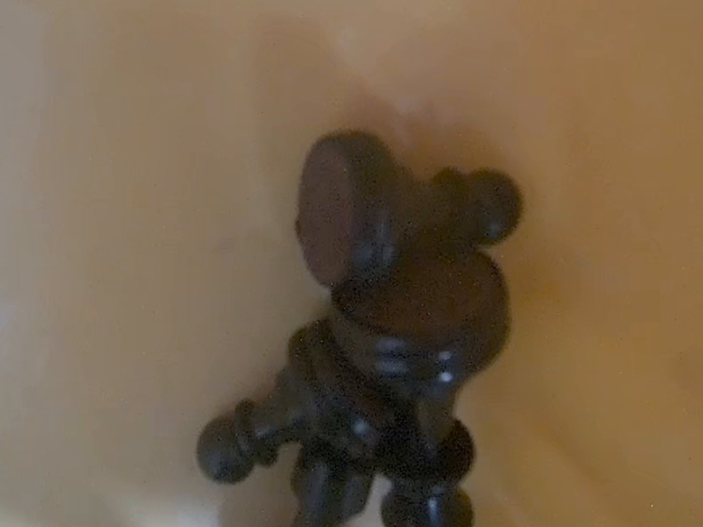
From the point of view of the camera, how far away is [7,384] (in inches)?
2.71

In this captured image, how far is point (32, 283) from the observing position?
6.4 cm

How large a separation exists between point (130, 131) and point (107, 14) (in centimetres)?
1.1

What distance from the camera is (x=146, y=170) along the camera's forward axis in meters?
0.064

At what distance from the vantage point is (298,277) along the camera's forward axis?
75mm

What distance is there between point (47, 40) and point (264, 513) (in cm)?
6.8

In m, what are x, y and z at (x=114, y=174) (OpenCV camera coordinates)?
(-0.026, -0.009, 0.063)

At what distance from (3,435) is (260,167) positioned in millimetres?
47

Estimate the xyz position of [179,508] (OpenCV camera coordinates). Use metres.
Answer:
(-0.026, 0.034, 0.084)

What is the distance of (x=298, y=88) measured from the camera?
2.65 inches

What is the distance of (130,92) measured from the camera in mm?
60

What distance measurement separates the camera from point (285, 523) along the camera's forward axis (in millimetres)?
91

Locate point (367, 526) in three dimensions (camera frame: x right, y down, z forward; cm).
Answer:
(0.2, 4.2, 10.0)

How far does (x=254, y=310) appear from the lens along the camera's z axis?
74 millimetres

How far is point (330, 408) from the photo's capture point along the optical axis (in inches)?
3.03

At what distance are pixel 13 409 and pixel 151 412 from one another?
1.8cm
